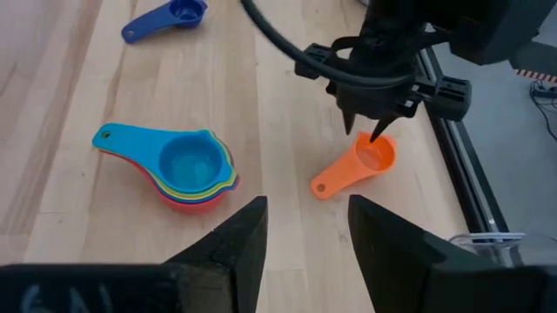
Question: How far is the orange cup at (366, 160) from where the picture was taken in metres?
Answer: 0.389 metres

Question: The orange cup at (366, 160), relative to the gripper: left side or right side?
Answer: right

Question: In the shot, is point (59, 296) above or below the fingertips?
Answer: below

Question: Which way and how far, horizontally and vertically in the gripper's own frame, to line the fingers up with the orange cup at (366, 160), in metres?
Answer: right by 0.108 metres and down by 0.084 metres

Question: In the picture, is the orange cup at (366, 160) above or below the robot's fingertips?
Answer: above

